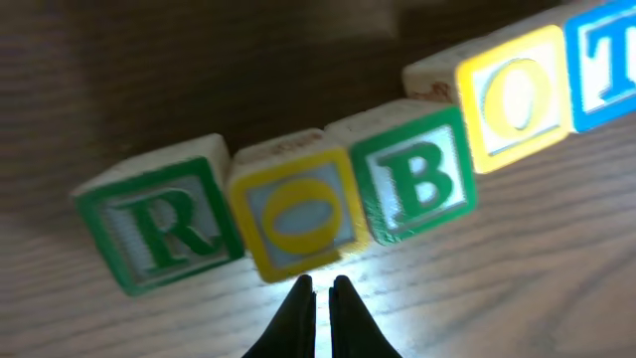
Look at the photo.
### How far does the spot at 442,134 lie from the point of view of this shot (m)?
0.079 meters

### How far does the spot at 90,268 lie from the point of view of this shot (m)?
0.102 meters

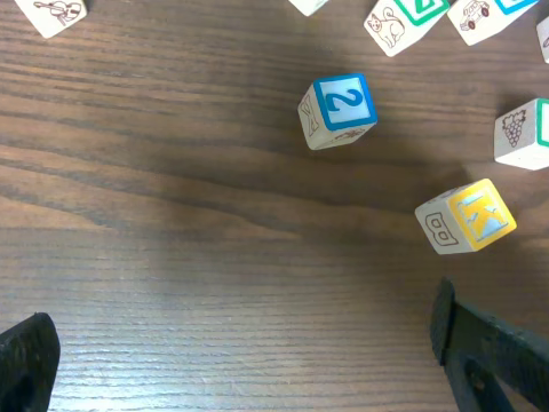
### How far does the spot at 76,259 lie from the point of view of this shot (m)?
0.184 meters

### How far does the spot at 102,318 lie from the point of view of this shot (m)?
0.181 meters

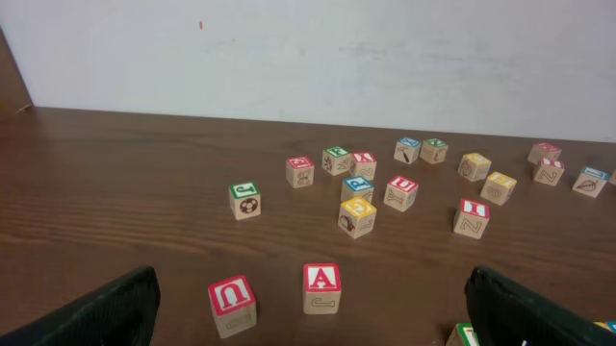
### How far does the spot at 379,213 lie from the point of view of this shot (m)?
0.389 meters

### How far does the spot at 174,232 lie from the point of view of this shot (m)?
0.342 meters

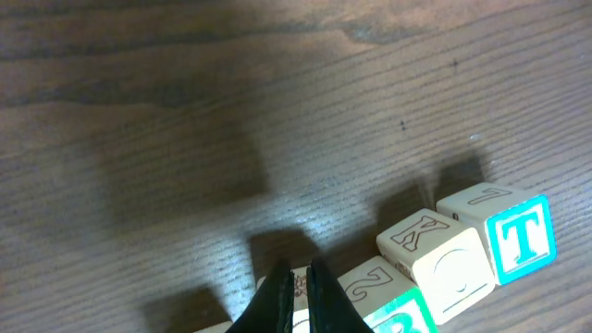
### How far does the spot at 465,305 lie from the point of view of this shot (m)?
0.117 meters

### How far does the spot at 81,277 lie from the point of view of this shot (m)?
0.113 meters

